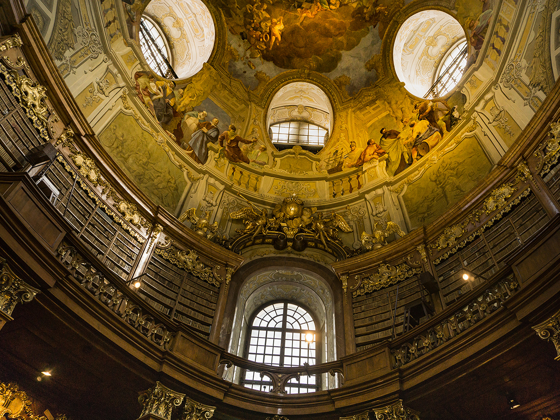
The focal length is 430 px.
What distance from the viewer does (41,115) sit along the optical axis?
29.5ft

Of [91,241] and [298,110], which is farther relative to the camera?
[298,110]

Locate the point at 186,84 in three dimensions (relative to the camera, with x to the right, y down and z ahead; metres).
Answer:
(-3.22, -4.36, 15.01)

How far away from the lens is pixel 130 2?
12.9 metres

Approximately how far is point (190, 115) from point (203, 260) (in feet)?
18.5

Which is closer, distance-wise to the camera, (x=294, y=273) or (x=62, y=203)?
(x=62, y=203)

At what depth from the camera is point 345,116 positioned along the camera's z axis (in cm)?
1717

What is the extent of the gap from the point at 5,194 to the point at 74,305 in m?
2.01

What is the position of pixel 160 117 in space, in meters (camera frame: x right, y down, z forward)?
(-3.77, -2.92, 13.64)

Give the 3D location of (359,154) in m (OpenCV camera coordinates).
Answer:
(2.96, -2.05, 15.79)

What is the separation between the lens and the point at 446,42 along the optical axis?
1531 centimetres

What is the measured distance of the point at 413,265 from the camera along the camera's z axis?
11164 millimetres

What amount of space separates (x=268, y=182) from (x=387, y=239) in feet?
16.5

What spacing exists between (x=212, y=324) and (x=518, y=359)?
680 centimetres

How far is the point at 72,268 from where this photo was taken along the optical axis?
754cm

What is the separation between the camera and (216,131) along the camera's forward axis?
15.6 m

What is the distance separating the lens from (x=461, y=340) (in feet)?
23.8

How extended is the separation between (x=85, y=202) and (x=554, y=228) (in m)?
9.14

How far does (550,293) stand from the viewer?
6.17 m

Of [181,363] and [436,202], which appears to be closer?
[181,363]

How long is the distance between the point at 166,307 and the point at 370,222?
22.7ft

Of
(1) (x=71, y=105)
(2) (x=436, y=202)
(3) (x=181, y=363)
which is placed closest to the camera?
(3) (x=181, y=363)

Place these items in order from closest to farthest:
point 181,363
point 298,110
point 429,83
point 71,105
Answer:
point 181,363 → point 71,105 → point 429,83 → point 298,110
